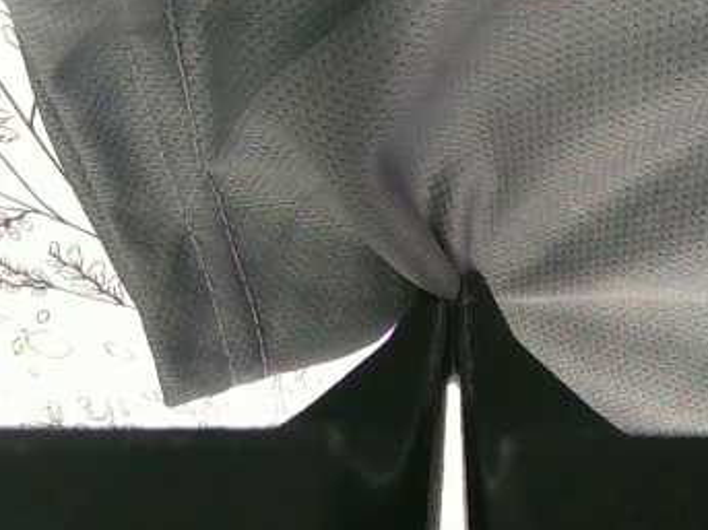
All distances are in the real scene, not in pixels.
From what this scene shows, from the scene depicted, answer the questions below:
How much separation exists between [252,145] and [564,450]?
9.5cm

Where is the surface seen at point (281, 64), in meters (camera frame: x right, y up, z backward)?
(-0.010, 0.028, -0.112)

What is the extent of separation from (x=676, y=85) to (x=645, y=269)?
3.2 centimetres

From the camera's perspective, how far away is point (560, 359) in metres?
0.146

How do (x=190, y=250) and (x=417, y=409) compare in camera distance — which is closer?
(x=417, y=409)

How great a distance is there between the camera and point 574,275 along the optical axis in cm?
12.8

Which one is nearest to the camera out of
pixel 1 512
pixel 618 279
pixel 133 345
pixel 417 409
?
pixel 1 512

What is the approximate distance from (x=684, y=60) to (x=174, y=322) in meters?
0.097

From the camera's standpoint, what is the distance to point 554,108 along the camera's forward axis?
0.111 metres

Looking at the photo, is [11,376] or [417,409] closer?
[417,409]

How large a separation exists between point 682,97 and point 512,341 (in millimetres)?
41

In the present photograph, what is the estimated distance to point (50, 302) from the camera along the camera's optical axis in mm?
164

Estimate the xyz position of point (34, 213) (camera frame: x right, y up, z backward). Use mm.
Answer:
(-54, 9, -146)

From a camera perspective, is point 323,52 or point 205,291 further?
point 205,291

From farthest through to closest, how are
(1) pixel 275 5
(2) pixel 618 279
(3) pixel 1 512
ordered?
(2) pixel 618 279 > (1) pixel 275 5 > (3) pixel 1 512

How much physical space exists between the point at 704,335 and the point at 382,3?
8.5cm

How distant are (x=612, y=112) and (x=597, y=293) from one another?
34 millimetres

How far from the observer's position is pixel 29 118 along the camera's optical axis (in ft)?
0.427

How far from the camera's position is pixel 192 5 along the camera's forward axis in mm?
108

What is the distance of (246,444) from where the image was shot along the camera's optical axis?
0.114ft

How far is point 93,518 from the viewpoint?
0.111ft

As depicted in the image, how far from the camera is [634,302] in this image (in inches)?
5.25

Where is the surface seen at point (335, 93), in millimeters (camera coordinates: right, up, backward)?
(-3, 24, -112)
